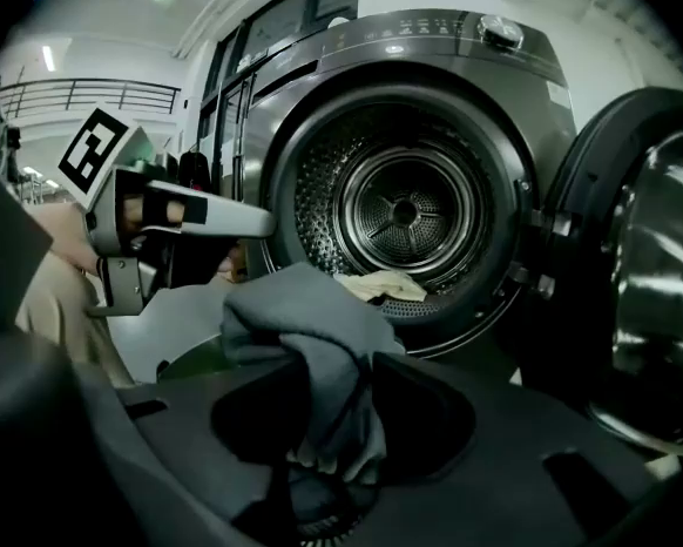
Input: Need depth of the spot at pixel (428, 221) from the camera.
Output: 616 millimeters.
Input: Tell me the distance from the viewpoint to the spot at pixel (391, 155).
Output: 583 millimeters.
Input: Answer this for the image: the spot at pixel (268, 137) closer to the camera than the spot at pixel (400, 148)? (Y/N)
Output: Y.
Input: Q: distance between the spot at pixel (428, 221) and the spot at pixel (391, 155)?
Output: 291 millimeters.
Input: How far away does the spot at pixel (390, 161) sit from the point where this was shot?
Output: 600 millimeters.
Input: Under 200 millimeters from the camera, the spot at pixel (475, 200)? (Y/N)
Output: N.
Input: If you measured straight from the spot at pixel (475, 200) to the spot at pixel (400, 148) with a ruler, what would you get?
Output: 327 millimeters.
